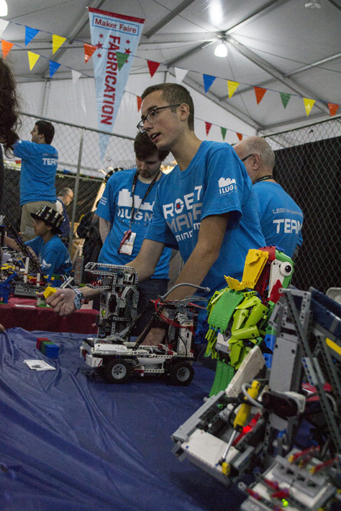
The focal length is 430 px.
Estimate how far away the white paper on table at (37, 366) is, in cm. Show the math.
Edges: (24, 360), (55, 370)
Real span ≈ 13.2 cm
Span in pixels = √((55 - 24)² + (370 - 360)²) = 33 px
Distance from the camera = focal length × real span / span in pixels = 430 × 13.2 / 33 = 172.0 cm
